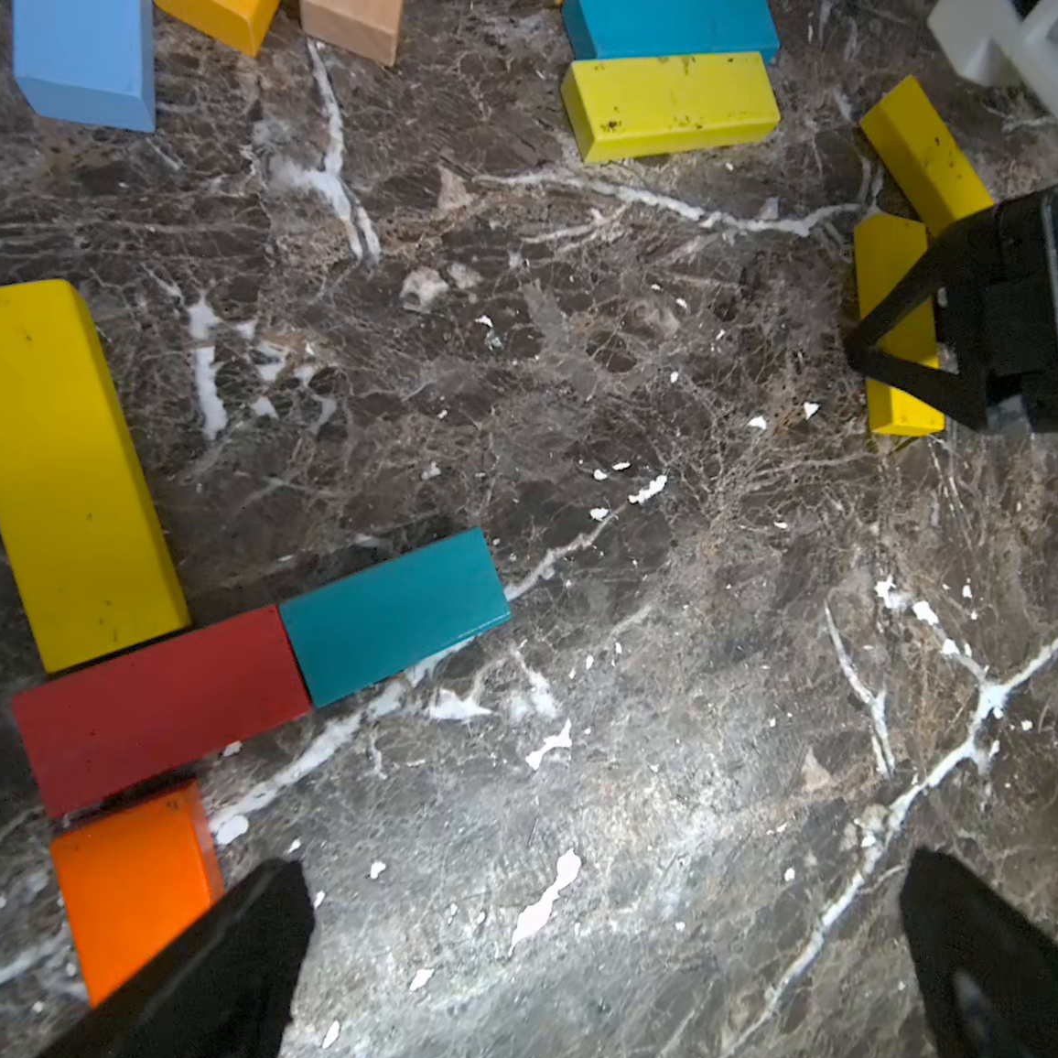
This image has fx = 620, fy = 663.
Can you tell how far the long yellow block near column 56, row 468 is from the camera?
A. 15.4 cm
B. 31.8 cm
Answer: A.
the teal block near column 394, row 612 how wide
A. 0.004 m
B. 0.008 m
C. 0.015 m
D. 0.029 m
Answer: D.
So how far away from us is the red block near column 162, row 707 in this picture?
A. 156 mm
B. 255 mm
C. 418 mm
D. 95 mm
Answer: A.
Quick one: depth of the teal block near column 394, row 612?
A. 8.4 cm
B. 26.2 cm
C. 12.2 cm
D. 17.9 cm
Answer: D.
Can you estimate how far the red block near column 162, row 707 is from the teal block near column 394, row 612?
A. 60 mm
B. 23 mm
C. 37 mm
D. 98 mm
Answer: A.
